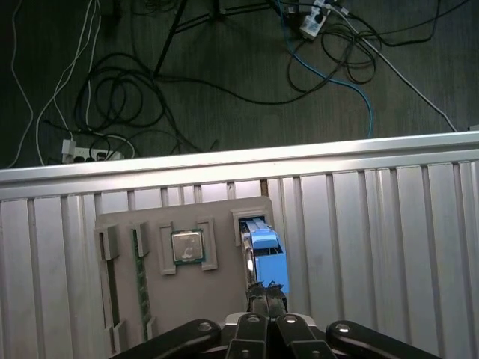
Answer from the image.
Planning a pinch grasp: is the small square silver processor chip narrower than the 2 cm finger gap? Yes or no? No
